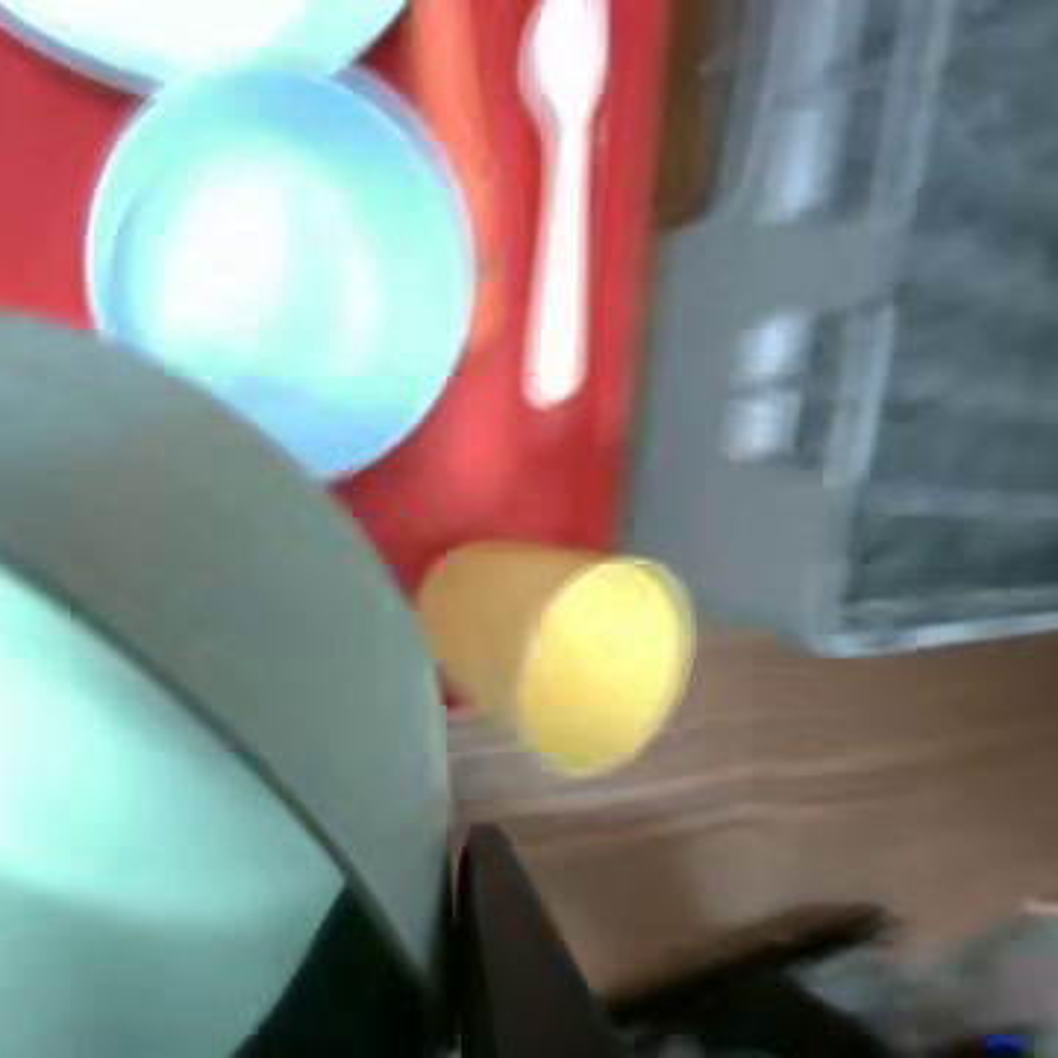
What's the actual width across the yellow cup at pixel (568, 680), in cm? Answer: 9.6
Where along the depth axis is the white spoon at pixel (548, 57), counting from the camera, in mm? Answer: 350
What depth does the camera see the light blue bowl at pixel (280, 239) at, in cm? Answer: 31.1
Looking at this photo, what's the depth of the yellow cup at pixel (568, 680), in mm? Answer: 358
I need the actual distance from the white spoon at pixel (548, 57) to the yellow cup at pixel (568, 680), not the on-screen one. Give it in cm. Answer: 23.1
